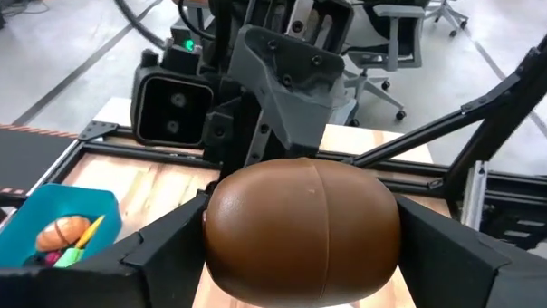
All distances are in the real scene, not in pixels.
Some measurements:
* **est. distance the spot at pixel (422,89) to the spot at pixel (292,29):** 8.3 ft
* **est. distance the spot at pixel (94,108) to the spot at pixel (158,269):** 7.8 ft
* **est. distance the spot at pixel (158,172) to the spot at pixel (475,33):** 13.0 ft
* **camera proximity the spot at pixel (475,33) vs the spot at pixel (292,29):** the spot at pixel (292,29)
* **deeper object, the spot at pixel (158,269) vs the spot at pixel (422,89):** the spot at pixel (422,89)
